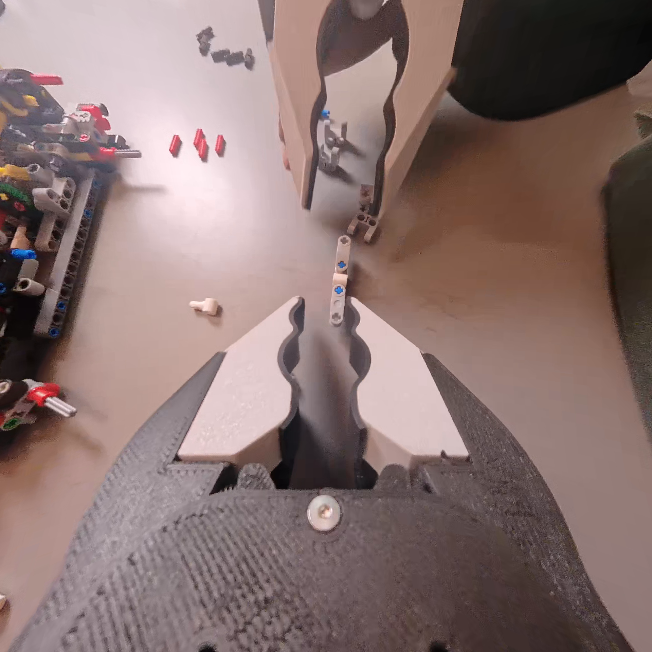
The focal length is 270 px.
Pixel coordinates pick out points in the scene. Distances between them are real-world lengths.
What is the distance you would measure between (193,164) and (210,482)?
0.220m

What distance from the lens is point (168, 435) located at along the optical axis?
0.221ft

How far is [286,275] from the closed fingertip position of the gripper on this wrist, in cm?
3.8

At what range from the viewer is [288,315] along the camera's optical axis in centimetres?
11.6

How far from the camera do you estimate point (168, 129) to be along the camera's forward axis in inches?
8.28

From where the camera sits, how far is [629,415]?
14.9cm

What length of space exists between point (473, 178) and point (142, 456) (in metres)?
0.242

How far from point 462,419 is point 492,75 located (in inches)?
10.34

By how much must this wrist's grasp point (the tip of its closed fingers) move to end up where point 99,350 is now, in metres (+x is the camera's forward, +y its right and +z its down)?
(0.007, -0.132, 0.029)

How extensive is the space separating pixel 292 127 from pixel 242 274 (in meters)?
0.085

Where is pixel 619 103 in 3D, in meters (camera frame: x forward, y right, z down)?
(0.218, 0.234, -0.178)

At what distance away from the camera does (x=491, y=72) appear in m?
0.203

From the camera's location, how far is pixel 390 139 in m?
0.124

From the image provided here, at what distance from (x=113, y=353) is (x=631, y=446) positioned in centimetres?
28.9

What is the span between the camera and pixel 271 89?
22.3 cm

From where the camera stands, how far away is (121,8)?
253 millimetres

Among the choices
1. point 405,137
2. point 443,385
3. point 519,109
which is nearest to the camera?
point 443,385

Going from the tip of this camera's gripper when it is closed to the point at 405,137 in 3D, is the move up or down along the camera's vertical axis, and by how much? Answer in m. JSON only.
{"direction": "up", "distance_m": 0.071}

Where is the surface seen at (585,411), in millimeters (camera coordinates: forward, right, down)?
(150, 142, 47)

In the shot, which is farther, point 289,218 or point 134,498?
point 289,218

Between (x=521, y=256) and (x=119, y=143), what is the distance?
29.0 centimetres

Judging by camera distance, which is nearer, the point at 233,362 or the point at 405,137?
the point at 233,362

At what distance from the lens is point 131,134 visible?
0.684 feet

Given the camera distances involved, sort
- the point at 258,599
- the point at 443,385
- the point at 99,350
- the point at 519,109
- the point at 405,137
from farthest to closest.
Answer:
the point at 519,109 → the point at 99,350 → the point at 405,137 → the point at 443,385 → the point at 258,599

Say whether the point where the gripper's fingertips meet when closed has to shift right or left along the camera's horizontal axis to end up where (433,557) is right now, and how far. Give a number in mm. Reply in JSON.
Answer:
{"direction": "right", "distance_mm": 18}

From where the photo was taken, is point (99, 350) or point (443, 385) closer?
point (443, 385)

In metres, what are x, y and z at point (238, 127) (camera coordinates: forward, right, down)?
(0.211, -0.068, -0.153)
